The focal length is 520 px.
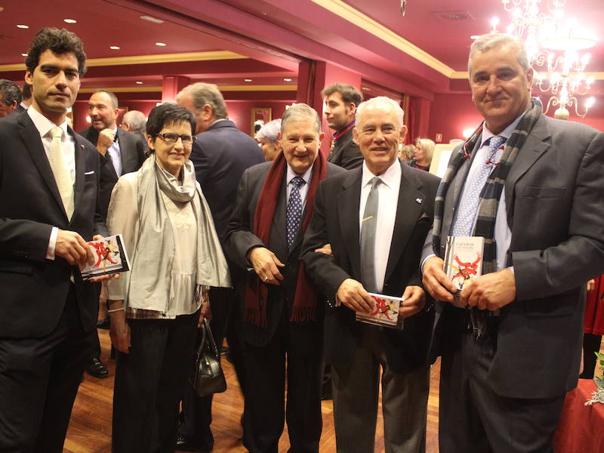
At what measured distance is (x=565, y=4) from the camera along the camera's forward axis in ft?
21.0

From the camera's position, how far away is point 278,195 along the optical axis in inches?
85.6

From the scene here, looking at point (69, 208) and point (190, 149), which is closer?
point (69, 208)

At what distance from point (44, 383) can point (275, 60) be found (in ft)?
22.0

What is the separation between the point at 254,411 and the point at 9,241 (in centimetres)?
119

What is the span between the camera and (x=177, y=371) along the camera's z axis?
2.13m

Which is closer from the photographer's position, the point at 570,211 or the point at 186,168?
the point at 570,211

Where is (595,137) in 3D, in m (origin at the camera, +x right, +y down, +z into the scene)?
(0.80, -0.25, 1.43)

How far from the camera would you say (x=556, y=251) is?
4.64 ft

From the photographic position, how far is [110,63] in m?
11.4

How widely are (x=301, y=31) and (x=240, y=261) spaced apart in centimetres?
536

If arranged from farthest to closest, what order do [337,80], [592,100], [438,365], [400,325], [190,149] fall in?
[592,100] > [337,80] > [438,365] > [190,149] > [400,325]

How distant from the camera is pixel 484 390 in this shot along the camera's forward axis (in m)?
1.54

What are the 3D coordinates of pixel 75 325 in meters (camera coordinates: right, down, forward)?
(-0.77, 0.34, 1.75)

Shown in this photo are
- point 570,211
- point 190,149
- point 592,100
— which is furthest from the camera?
point 592,100

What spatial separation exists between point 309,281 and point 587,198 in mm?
1024

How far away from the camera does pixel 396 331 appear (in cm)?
183

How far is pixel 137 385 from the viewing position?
1991 millimetres

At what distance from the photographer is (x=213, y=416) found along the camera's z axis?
2.96 metres

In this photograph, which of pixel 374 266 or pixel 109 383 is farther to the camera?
pixel 109 383

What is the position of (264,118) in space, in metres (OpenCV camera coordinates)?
(-1.01, -2.91, 13.82)

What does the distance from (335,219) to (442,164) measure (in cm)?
224

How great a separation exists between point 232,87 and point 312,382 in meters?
12.4
